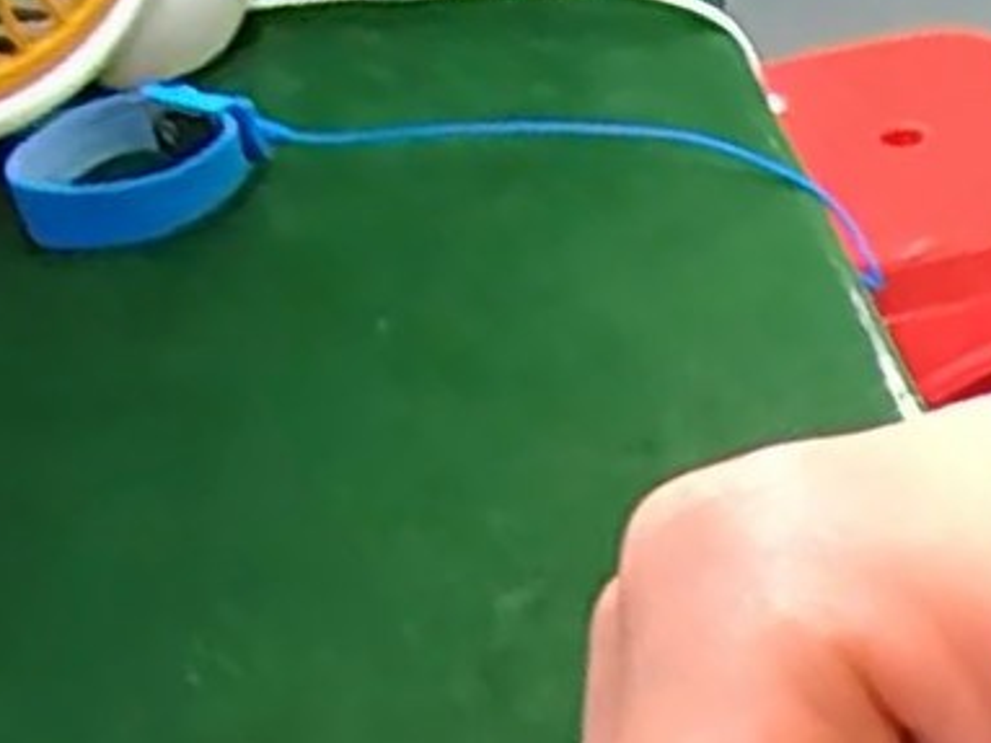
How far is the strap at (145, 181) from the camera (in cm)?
50.5
